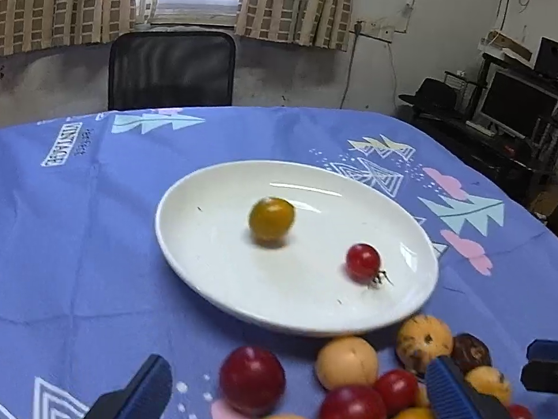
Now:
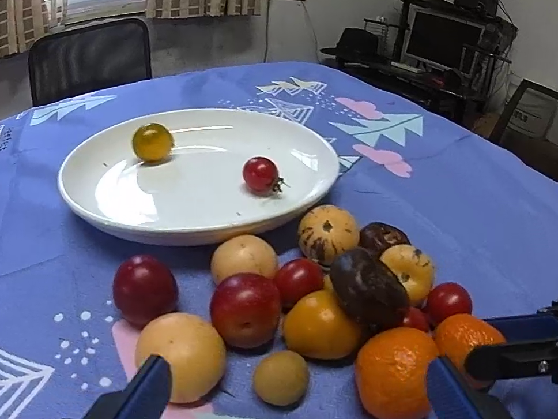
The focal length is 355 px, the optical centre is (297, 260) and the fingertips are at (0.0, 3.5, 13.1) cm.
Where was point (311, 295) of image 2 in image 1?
[411, 410]
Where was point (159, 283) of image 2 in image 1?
[272, 379]
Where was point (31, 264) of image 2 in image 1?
[117, 311]
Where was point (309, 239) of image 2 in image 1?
[409, 348]
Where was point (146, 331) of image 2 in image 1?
out of view
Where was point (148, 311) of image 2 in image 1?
[256, 402]
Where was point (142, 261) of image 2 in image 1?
[255, 355]
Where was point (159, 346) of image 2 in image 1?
out of view
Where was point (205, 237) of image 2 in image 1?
[314, 333]
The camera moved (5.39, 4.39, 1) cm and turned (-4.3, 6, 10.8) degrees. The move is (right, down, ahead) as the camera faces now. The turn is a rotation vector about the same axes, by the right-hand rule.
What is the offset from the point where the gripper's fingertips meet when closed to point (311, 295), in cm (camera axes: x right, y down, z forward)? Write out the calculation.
Same point in image 1: (411, 410)
Lens distortion: too large to triangulate
Depth ≈ 18.5 cm
Right of the camera = (x - centre x) × depth / focal length = (311 - 297) × 18.5 / 355 = 0.7 cm
Down from the camera = (y - centre y) × depth / focal length = (295 - 260) × 18.5 / 355 = 1.8 cm
From the fingertips = (right, down, depth) - fingertips = (0.7, 1.8, 18.5) - (0.0, 3.5, 13.1) = (0.7, -1.7, 5.4) cm
Would closing now pinch that exact spot? no
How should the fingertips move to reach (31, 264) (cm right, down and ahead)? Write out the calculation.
Same point in image 1: (117, 311)
Lens distortion: too large to triangulate
Depth ≈ 21.3 cm
Right of the camera ≈ -20.2 cm
Down from the camera ≈ 0.3 cm
From the fingertips = (right, down, depth) - fingertips = (-20.2, 0.3, 21.3) - (0.0, 3.5, 13.1) = (-20.2, -3.2, 8.2) cm
Would closing now pinch that exact spot? no
